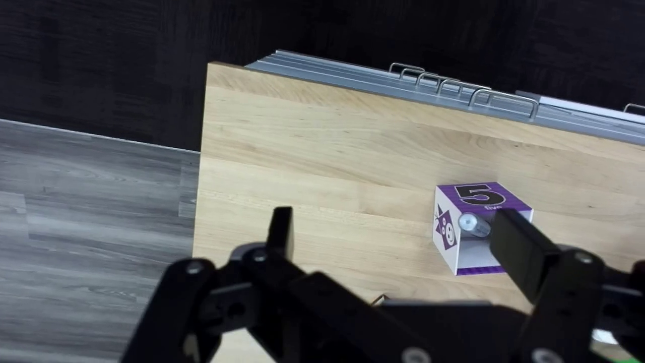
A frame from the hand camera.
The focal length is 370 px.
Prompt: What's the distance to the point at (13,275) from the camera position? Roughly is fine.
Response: 146cm

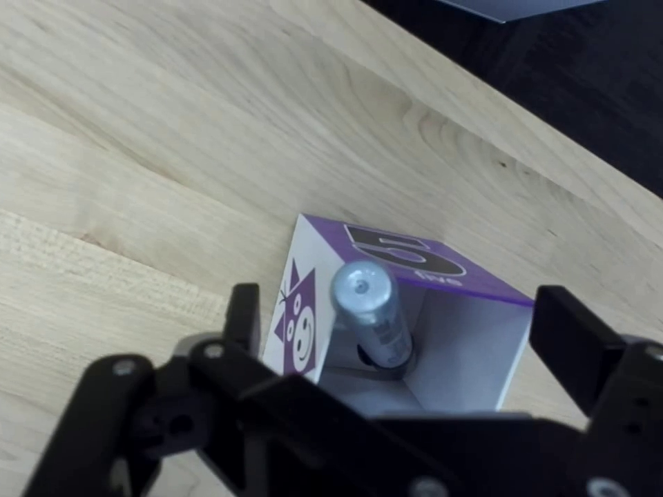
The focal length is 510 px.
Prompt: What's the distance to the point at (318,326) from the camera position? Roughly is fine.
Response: 19cm

